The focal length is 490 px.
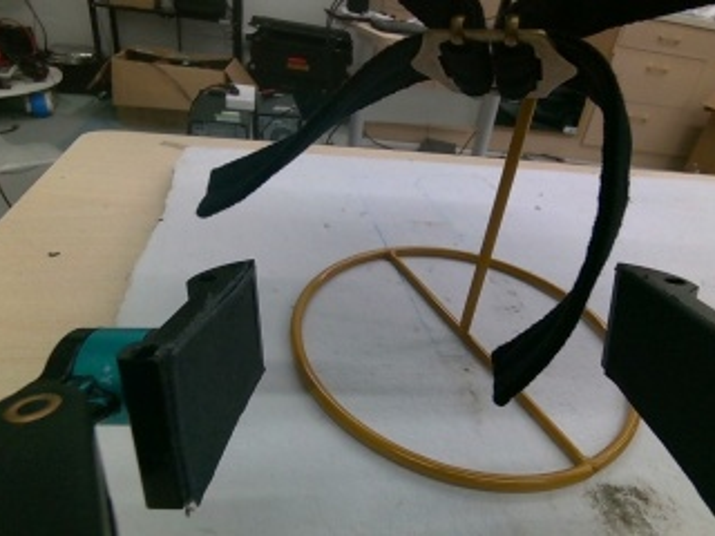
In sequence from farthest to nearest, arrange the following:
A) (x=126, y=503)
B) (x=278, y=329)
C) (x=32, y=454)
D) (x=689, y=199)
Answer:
(x=689, y=199) > (x=278, y=329) > (x=126, y=503) > (x=32, y=454)

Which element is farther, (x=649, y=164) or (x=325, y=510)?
(x=649, y=164)

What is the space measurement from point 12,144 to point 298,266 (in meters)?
2.268

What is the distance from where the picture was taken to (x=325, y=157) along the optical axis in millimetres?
430

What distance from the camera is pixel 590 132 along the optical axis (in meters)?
2.843

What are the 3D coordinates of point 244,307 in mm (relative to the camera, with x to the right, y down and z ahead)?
(-21, 7, 90)

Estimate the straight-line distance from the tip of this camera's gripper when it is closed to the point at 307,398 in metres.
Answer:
0.098

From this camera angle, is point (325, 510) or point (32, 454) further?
point (325, 510)

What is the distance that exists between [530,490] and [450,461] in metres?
0.029

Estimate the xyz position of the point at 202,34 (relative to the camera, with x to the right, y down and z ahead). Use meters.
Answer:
(-0.903, -1.364, 2.878)

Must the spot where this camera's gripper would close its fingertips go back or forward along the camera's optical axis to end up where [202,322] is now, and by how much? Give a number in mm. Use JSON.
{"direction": "back", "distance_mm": 38}

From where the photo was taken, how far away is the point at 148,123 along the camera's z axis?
7.793 feet

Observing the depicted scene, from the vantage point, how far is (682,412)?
8.1 centimetres

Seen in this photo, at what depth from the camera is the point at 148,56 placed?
2.487 meters

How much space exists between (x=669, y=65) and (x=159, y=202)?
3.176 metres

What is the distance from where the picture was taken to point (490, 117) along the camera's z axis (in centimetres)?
206.5

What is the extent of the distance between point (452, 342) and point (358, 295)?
5.5 cm

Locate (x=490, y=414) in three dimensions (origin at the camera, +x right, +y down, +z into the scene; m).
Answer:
(0.054, 0.059, 0.192)

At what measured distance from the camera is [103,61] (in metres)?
2.694

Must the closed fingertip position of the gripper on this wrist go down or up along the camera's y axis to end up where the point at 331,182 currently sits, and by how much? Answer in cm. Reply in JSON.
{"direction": "up", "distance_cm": 7.5}

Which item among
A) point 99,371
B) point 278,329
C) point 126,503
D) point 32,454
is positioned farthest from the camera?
point 278,329

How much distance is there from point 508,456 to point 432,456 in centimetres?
2.9

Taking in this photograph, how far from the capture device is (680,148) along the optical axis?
2877 mm

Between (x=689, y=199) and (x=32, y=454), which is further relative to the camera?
(x=689, y=199)

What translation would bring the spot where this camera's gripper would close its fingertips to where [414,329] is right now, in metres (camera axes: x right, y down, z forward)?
(0.011, 0.022, 0.123)

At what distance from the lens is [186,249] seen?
0.277 m

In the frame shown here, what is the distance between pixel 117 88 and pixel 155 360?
2630 mm
